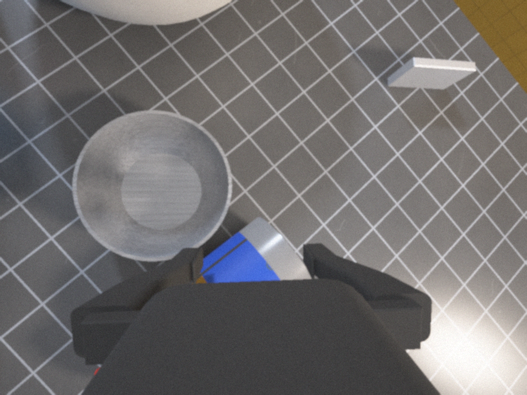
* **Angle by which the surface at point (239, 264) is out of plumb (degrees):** 56
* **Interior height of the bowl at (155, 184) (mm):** 32
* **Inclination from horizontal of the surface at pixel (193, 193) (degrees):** 0
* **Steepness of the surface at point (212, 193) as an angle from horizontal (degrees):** 53
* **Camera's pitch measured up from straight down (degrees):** 13
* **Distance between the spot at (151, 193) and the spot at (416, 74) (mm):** 206
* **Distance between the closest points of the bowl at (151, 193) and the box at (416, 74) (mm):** 148
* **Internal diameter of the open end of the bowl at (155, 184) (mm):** 81
